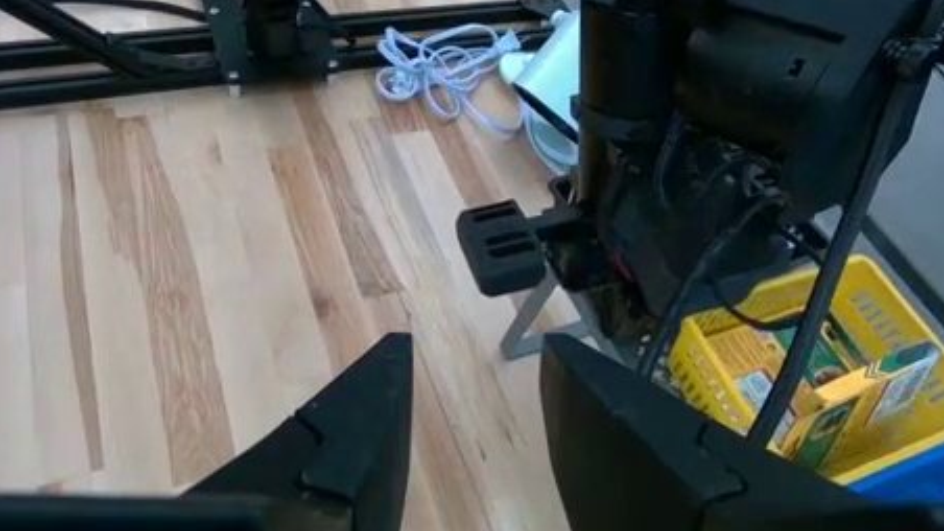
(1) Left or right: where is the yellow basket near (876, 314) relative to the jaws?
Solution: Right
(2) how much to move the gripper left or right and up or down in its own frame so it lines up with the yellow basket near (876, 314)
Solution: Right by 27.8 cm and down by 13.4 cm
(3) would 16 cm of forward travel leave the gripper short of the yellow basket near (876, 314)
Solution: Yes
